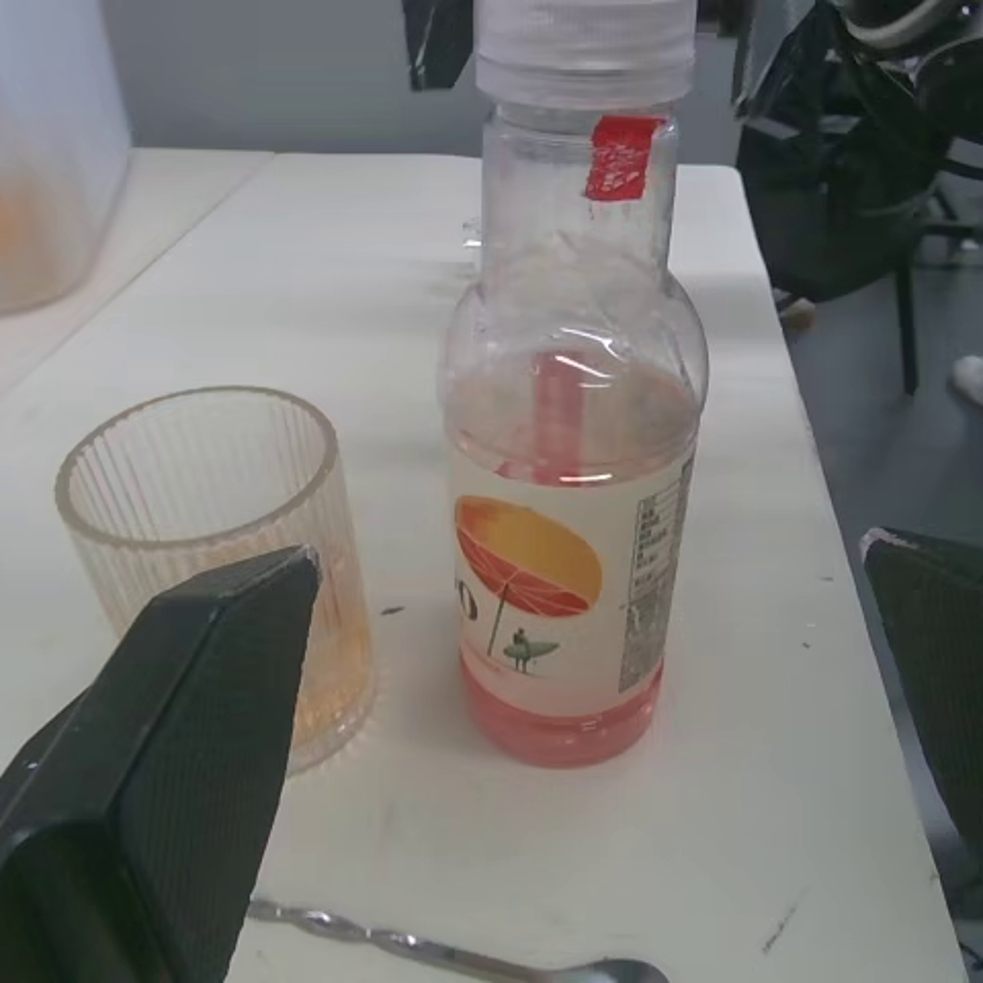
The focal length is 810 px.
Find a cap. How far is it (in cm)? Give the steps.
Location: (545, 52)
Edges: (478, 55), (693, 55)
Span in the image = 693 − 478 = 215 px
Real span ≈ 3.8 cm
Depth = focal length × real span / span in the image = 810 × 3.8 / 215 = 14.3 cm
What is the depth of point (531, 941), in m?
0.199
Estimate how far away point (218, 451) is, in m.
0.227
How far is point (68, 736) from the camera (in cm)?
6.2
